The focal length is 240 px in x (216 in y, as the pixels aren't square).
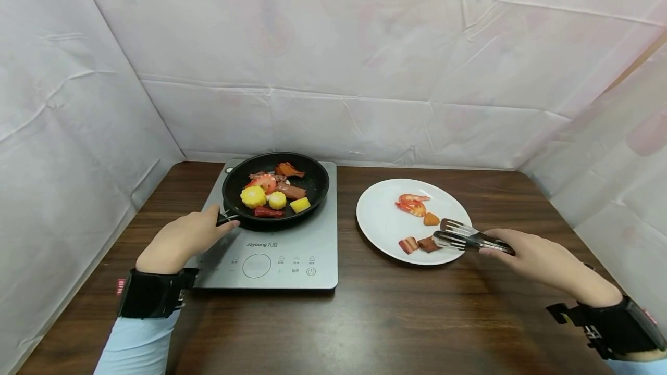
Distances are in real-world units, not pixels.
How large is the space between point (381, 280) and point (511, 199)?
400mm

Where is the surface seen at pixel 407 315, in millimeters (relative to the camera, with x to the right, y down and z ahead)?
(122, 240, 406)

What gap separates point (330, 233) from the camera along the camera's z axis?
46.1 centimetres

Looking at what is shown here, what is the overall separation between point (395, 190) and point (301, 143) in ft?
0.87

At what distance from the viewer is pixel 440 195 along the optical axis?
1.867ft

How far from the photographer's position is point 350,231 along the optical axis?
53.1 cm

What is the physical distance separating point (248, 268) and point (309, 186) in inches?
8.66

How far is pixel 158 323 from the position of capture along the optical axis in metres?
0.28

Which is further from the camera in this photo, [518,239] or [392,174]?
[392,174]

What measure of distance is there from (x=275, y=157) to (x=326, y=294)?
0.33 metres

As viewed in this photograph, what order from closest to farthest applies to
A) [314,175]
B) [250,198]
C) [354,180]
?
1. [250,198]
2. [314,175]
3. [354,180]

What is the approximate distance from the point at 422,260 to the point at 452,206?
153 mm

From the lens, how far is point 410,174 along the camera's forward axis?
0.70 metres

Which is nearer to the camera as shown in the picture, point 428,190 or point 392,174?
point 428,190

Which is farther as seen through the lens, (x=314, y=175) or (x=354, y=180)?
(x=354, y=180)

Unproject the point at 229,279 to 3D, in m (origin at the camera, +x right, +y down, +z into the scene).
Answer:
(-0.172, 0.168, 0.395)

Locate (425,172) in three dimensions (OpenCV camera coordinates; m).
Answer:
(0.276, -0.050, 0.738)

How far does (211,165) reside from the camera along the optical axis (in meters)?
0.67

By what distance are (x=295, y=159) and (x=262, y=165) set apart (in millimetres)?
77

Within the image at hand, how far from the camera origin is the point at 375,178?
26.84 inches

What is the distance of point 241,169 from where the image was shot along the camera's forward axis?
51.8cm

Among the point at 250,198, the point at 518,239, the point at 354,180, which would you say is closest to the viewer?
the point at 518,239

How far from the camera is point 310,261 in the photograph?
420mm
